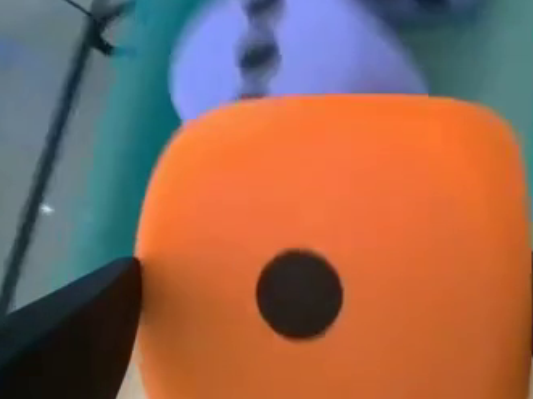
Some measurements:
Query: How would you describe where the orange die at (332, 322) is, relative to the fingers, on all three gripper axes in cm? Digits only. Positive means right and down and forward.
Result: [0.0, 0.3, -1.4]
